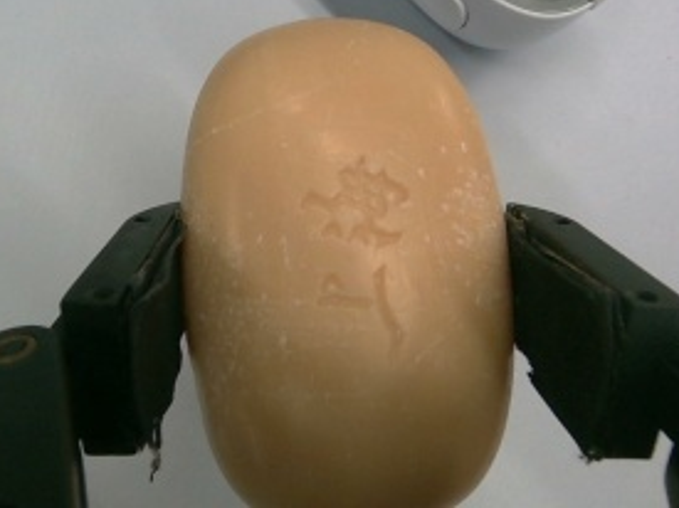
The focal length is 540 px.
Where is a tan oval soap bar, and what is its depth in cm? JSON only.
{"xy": [349, 307], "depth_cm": 7.5}
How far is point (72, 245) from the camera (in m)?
0.20
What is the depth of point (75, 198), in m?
0.20
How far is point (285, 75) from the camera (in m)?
0.09
